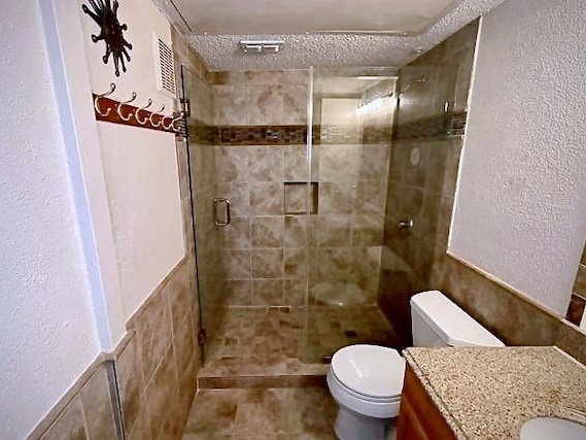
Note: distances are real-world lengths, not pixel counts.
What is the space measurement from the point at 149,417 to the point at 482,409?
124 cm

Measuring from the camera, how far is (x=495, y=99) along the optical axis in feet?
4.38

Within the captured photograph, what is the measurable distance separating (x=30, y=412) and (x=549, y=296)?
1612mm

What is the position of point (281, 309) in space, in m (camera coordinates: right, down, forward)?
(-0.12, 0.89, 2.82)

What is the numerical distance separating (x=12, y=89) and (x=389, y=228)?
2441 mm

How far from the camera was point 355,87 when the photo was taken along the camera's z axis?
86.5 inches

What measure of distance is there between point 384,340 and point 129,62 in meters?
2.46

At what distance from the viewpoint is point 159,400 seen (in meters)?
1.29

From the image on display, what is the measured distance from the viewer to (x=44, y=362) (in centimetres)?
66

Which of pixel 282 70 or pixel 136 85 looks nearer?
pixel 136 85

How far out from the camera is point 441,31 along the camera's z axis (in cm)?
164

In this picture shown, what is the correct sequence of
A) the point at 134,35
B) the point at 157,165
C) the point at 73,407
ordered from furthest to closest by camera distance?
the point at 157,165 → the point at 134,35 → the point at 73,407

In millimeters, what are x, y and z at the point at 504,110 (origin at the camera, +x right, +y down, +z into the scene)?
(920, -478, 1287)

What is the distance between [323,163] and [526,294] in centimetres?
163

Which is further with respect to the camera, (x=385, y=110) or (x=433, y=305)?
(x=385, y=110)

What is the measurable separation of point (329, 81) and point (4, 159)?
2027 millimetres

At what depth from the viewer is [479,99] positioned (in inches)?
56.7

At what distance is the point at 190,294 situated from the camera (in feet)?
5.80

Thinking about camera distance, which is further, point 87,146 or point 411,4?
point 411,4

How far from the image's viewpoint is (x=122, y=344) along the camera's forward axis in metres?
0.94

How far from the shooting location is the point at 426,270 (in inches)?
75.6

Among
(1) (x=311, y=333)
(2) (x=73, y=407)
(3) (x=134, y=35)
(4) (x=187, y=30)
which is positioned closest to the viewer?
(2) (x=73, y=407)

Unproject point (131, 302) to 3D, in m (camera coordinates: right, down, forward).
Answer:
(-0.61, 0.31, 1.04)
